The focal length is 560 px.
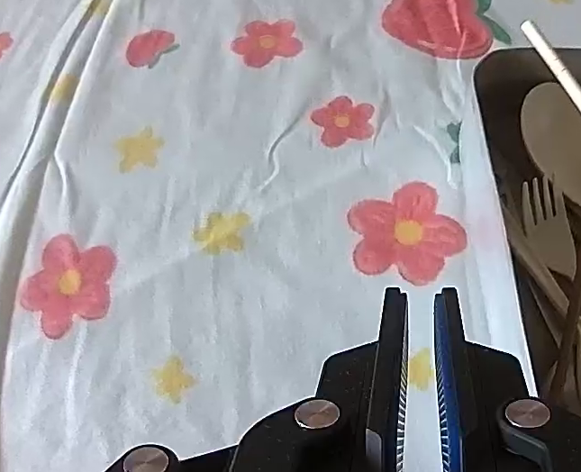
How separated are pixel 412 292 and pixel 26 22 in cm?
34.8

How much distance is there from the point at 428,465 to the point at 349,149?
0.16 meters

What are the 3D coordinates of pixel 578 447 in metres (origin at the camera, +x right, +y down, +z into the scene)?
(0.039, 0.032, 0.068)

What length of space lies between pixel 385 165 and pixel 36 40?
0.905 feet

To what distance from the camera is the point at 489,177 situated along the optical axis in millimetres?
211

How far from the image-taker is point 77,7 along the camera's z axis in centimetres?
37.5

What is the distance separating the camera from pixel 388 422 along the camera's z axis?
0.08 m

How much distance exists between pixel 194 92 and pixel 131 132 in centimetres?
4.5

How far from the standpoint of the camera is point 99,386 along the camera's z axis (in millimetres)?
242

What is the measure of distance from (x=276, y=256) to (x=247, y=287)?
2.1cm

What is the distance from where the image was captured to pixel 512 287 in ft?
0.61

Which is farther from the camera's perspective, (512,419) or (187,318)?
(187,318)

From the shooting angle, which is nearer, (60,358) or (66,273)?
(60,358)

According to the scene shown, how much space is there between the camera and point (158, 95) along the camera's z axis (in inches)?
12.66

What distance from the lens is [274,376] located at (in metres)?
0.24

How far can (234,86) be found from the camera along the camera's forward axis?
1.046 ft

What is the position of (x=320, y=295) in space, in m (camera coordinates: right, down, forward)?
(0.013, 0.027, 0.252)

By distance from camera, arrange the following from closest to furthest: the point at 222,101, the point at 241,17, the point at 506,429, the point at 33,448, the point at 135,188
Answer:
the point at 506,429
the point at 33,448
the point at 135,188
the point at 222,101
the point at 241,17

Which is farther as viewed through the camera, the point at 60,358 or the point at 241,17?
the point at 241,17

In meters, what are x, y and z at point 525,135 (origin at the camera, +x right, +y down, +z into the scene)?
(0.113, -0.048, 0.247)

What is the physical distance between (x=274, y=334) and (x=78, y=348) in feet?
0.32

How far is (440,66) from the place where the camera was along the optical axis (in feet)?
1.02

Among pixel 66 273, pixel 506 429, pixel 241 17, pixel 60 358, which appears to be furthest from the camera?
pixel 241 17
